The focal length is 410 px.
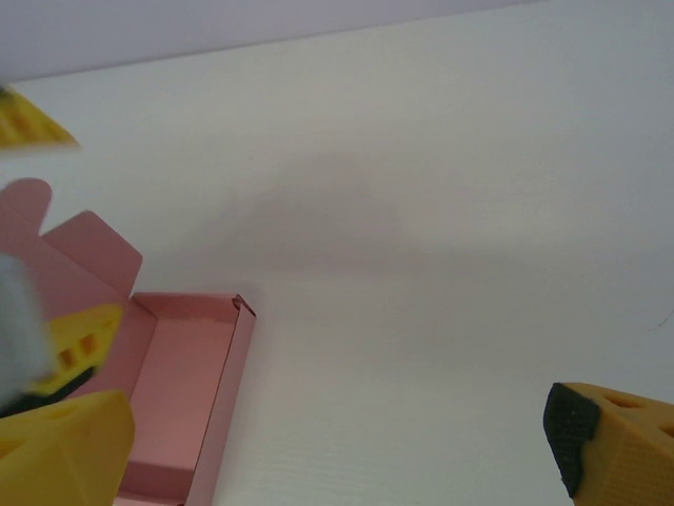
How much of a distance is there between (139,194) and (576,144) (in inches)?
18.15

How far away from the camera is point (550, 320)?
0.995 ft

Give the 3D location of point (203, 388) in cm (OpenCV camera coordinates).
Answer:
(-11.0, 11.1, 33.4)

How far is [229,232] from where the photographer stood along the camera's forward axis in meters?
0.414

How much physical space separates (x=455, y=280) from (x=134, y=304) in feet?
0.891

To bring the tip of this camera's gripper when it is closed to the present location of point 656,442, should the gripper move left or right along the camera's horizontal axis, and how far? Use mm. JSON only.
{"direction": "right", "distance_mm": 50}

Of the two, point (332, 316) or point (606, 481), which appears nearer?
point (606, 481)

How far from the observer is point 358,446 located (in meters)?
0.287

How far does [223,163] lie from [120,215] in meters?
0.129

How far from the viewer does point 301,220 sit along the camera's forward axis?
1.317 feet

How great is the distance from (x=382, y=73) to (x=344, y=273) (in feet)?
0.883

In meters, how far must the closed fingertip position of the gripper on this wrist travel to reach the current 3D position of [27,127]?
0.173

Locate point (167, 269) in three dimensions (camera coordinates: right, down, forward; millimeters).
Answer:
(-169, 17, 407)

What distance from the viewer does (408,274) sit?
34.8cm

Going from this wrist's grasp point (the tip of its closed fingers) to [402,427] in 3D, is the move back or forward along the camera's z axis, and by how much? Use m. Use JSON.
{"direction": "forward", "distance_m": 0.194}

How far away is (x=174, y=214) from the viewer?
0.443 meters

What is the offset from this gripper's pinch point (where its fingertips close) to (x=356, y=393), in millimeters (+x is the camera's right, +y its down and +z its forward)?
(12, 70, 213)

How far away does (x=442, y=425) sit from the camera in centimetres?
28.3

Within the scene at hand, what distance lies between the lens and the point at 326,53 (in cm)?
53.4

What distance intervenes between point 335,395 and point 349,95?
1.113ft

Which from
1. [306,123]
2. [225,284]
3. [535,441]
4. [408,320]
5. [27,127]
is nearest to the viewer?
[27,127]

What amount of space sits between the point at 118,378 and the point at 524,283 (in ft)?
1.096

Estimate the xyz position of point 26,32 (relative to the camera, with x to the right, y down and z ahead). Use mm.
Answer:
(-469, -331, 614)

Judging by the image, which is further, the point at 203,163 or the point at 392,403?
the point at 203,163

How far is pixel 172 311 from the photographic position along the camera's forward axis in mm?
364

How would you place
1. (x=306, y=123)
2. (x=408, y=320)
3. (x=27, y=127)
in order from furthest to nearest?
(x=306, y=123)
(x=408, y=320)
(x=27, y=127)

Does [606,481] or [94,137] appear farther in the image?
[94,137]
